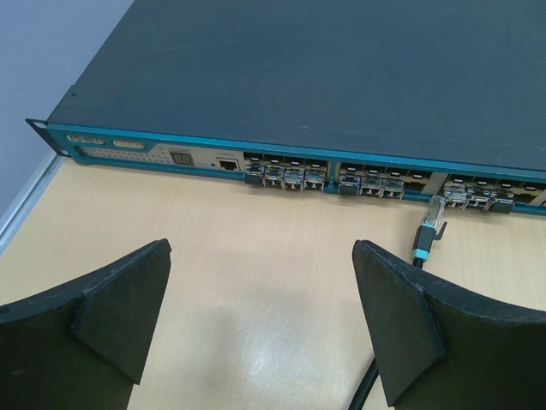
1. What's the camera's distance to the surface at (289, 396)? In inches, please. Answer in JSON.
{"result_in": 7.0}
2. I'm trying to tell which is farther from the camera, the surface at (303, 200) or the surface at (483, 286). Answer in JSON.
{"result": "surface at (303, 200)"}
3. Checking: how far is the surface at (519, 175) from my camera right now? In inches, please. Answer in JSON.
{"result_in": 7.6}
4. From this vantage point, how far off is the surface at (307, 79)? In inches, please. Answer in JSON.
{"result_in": 9.7}
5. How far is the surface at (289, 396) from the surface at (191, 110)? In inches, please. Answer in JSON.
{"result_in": 7.6}
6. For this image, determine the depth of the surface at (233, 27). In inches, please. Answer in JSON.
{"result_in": 11.3}
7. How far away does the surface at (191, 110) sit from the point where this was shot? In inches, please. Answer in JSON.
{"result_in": 9.4}
